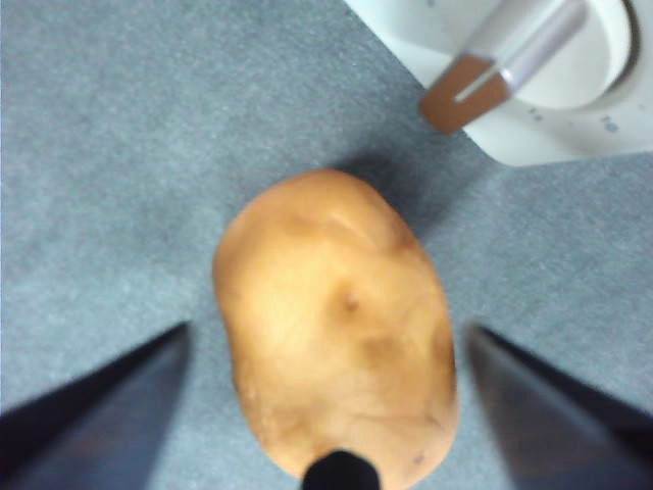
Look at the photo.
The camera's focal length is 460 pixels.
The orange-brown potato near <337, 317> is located 1.3 in from the end effector's fingertips.
